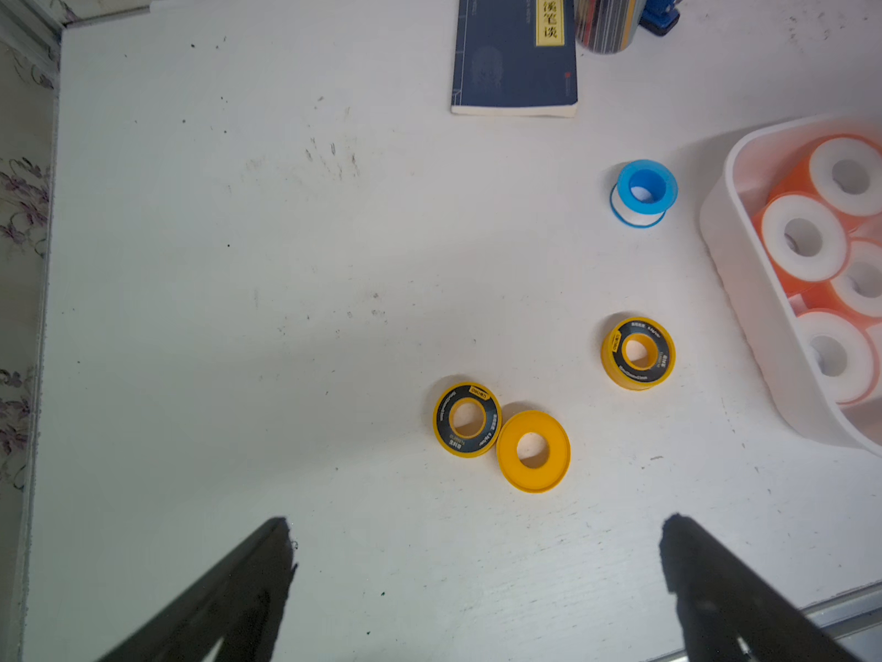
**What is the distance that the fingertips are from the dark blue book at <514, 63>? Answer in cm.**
43.0 cm.

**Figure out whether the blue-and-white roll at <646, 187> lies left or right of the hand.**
Right.

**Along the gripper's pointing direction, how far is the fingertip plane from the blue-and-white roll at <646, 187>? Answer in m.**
0.310 m.

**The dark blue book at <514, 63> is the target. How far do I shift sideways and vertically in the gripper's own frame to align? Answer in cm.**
2.7 cm to the right and 14.3 cm up.

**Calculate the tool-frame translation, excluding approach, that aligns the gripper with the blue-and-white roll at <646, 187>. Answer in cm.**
15.1 cm to the right and 3.9 cm up.

